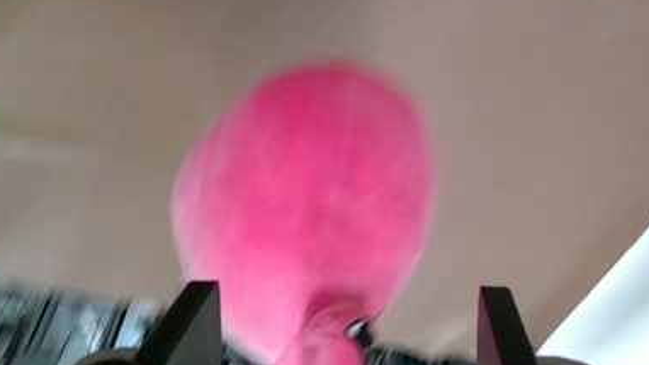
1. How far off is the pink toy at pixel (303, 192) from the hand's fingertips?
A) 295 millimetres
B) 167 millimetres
B
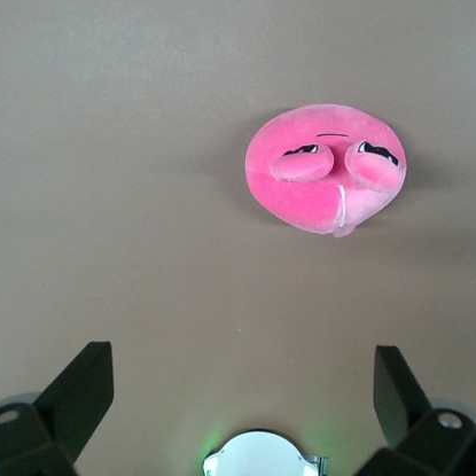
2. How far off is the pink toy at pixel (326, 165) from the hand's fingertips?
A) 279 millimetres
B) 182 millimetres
A
